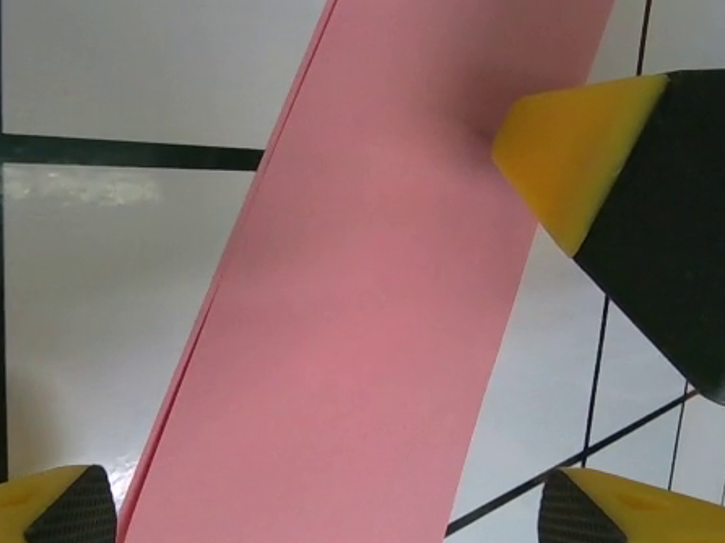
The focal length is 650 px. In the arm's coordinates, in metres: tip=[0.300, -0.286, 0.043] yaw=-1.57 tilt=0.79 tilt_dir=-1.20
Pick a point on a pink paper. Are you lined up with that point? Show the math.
Pink paper: pixel (308, 449)
Spot straight below the gripper: (199, 422)
Error right in the image ≈ 0.026 m
Error up in the image ≈ -0.014 m
Image right, in the arm's axes = (cos(yaw), sin(yaw)) = (cos(-1.57), sin(-1.57)) = (0.001, -1.000)
Image up, in the arm's axes = (-sin(yaw), cos(yaw)) = (1.000, 0.001)
Move = error right × image right + error up × image up = 0.026 × (0.001, -1.000) + (-0.014) × (1.000, 0.001) = (-0.014, -0.026) m
New position = tip + move = (0.300, -0.286) + (-0.014, -0.026) = (0.286, -0.312) m
Distance to move = √((-0.014)² + (-0.026)²) = 0.030 m
Lined up (within 0.02 m)? 0.030 ≥ 0.02, so no
